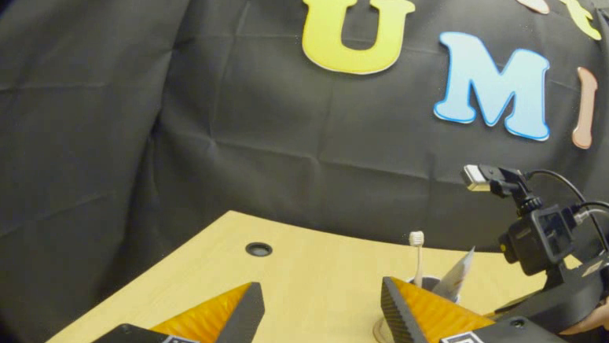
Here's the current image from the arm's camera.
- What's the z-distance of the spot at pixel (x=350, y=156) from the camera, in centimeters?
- 75.4 centimeters.
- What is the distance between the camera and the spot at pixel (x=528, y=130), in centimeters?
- 57.3 centimeters.
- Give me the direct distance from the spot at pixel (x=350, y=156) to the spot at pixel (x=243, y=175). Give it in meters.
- 0.366 meters.
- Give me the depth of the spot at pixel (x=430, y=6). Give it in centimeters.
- 60.0 centimeters.
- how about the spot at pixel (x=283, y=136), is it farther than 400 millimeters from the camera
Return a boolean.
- True
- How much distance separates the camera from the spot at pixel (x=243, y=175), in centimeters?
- 84.5 centimeters.
